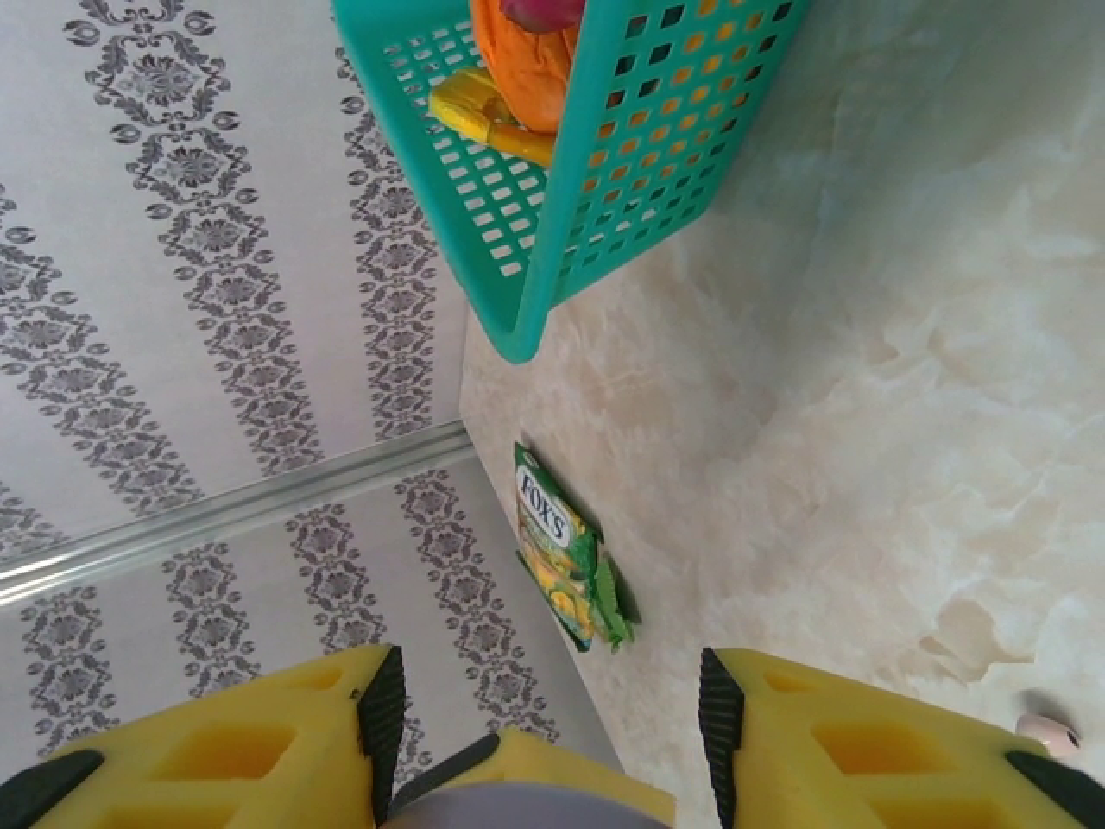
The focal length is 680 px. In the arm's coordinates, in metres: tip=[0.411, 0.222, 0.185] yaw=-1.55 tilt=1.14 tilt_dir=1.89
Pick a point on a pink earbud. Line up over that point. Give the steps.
Pink earbud: pixel (1050, 731)
Going straight down, the gripper lands: right of the picture
Gap right in the picture ≈ 0.023 m (as if seen from straight overhead; perspective puts the point's pixel left of the landing spot)
Gap up in the picture ≈ -0.130 m
Picture right, in the arm's axes = (cos(yaw), sin(yaw)) = (cos(-1.55), sin(-1.55)) = (0.021, -1.000)
Picture up, in the arm's axes = (-sin(yaw), cos(yaw)) = (1.000, 0.021)
Move = gap right × picture right + gap up × picture up = 0.023 × (0.021, -1.000) + (-0.130) × (1.000, 0.021) = (-0.130, -0.026) m
Target = tip + move = (0.411, 0.222) + (-0.130, -0.026) = (0.281, 0.196) m
Length of the move = √((-0.130)² + (-0.026)²) = 0.133 m
Lined up before the move (within 0.02 m)? 0.133 ≥ 0.02, so no
